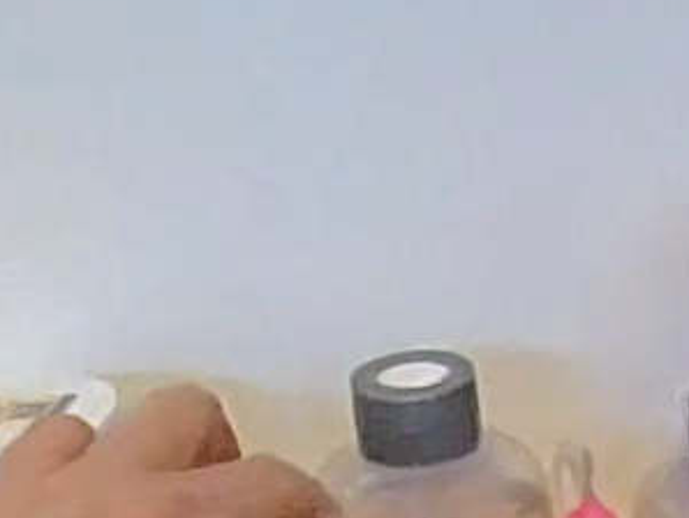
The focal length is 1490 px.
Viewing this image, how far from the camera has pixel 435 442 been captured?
34.5 centimetres

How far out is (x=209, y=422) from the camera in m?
0.282

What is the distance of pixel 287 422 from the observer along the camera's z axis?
367 millimetres

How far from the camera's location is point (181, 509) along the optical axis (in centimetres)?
25.3

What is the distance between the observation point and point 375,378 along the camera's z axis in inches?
13.76

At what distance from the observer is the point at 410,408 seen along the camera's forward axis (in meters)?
0.342

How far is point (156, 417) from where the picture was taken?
0.278m
